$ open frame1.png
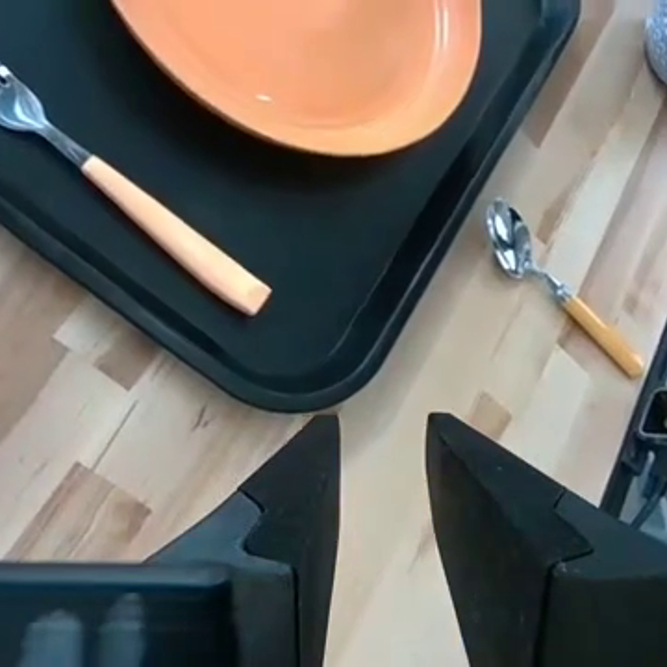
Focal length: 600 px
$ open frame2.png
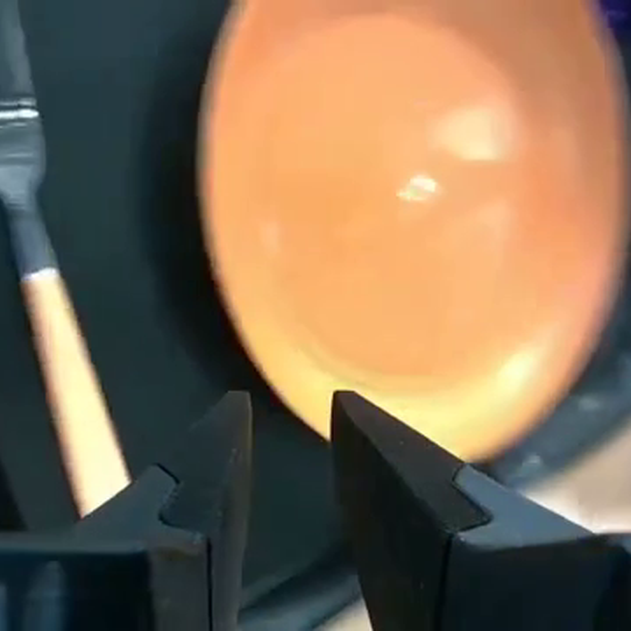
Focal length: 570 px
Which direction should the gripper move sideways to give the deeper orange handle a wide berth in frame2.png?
Right.
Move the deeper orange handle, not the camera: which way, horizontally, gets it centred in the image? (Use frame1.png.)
Left.
